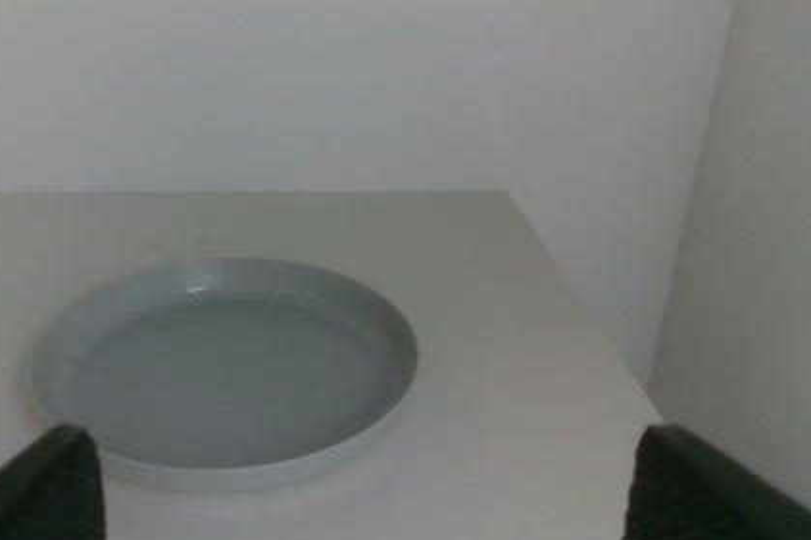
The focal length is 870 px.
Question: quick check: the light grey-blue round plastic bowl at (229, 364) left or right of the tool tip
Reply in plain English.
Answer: Easy: left.

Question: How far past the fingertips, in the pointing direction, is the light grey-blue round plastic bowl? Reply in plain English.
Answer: Approx. 293 mm.

